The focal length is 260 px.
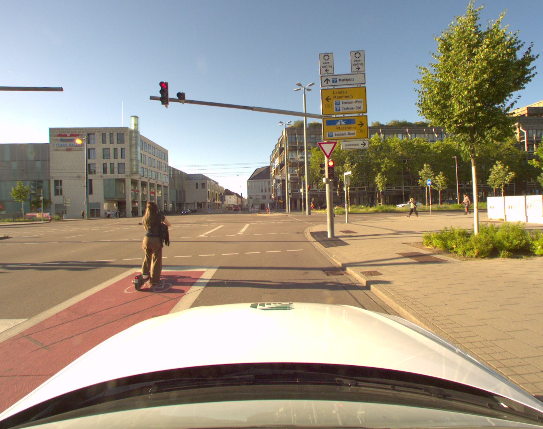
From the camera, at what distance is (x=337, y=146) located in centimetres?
1147

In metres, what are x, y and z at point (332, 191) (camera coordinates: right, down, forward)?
(15.52, -5.89, 66.67)

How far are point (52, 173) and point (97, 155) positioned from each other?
1063cm

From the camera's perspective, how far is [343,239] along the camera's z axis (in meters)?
10.6

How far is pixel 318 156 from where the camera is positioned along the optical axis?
55820mm

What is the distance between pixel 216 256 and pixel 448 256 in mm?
6066

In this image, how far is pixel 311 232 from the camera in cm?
1348

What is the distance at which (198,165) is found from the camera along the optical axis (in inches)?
1310

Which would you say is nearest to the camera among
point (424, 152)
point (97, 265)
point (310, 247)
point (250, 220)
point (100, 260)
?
point (97, 265)

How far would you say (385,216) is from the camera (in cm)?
2411

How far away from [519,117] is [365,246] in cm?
523

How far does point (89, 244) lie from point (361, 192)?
64629mm

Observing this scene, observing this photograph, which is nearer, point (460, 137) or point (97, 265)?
point (97, 265)

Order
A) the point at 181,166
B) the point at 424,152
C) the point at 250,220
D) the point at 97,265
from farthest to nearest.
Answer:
1. the point at 424,152
2. the point at 181,166
3. the point at 250,220
4. the point at 97,265

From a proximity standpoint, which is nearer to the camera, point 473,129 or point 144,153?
point 473,129

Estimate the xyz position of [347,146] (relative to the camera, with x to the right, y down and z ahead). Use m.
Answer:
(3.21, -2.81, 10.99)

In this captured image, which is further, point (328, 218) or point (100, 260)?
point (328, 218)

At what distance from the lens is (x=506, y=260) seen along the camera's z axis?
18.9 ft

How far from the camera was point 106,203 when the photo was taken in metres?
62.0

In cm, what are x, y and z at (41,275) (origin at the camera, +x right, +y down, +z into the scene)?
(-517, 134, 591)

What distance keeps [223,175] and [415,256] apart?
32.4m

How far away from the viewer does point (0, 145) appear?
5816 cm

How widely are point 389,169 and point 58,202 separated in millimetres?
74362
